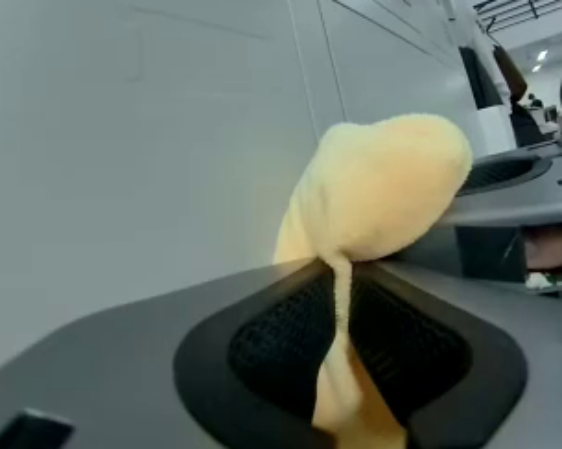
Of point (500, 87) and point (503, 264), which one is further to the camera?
point (500, 87)

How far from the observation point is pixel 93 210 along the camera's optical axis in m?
0.08

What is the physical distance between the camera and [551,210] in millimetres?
55

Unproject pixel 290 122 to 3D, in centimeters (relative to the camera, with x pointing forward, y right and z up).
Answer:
(12.7, 0.3, 4.8)

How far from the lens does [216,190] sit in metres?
0.10

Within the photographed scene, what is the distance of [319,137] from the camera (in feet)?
0.46

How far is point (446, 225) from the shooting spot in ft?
0.25

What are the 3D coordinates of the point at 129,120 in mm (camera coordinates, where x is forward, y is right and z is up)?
(82, -49, 29)

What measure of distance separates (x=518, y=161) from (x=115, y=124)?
0.15m

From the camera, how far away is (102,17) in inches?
2.76

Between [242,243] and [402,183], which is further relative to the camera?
[242,243]

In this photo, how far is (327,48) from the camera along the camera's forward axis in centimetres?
14.6

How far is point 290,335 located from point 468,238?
2.46 inches

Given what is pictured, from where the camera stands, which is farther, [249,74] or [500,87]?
[500,87]

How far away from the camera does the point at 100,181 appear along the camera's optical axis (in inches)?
3.10

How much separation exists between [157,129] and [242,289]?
0.06 m

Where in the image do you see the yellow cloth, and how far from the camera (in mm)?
(378, 177), 91 mm

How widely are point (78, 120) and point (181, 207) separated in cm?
4.1
